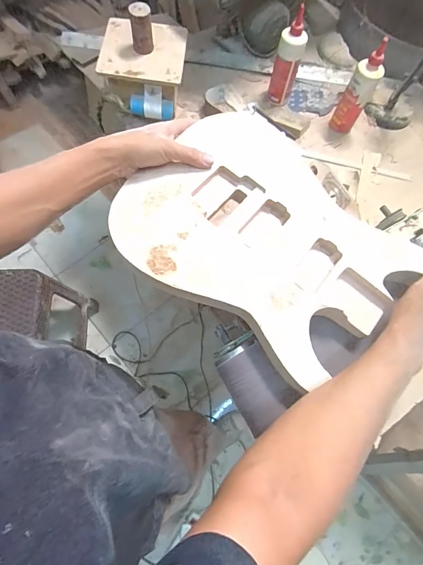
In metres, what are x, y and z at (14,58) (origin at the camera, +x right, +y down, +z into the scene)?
(-0.845, -0.965, 1.417)

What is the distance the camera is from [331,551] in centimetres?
117.2

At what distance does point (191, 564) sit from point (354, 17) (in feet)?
4.25

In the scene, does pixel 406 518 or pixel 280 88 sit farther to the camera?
pixel 406 518

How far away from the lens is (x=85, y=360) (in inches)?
16.82

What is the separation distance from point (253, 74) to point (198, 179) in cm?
72.1

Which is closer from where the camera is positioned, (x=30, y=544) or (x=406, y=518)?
(x=30, y=544)

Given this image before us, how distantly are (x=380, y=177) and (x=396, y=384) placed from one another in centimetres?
71.9

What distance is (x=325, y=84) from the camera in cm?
96.7

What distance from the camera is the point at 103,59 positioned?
768 millimetres

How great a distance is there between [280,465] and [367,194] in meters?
0.77

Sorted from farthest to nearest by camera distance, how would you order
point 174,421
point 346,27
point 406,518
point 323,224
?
point 406,518, point 346,27, point 174,421, point 323,224

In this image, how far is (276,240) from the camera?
44.8cm

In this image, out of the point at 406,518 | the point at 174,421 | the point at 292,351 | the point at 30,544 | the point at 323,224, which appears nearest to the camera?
the point at 30,544

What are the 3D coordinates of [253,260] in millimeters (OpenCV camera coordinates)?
(55, -30, 437)

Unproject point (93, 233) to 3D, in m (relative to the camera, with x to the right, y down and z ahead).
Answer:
(-0.544, -0.226, 1.545)

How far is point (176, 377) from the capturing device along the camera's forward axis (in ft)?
4.39

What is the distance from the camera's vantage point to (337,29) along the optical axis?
3.417 ft

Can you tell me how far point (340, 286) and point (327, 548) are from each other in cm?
120.1

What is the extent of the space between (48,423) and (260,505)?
0.598 ft

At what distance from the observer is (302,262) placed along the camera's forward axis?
437 mm

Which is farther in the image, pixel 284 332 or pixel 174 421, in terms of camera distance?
pixel 174 421

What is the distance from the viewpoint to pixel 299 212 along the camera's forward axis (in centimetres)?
45.7
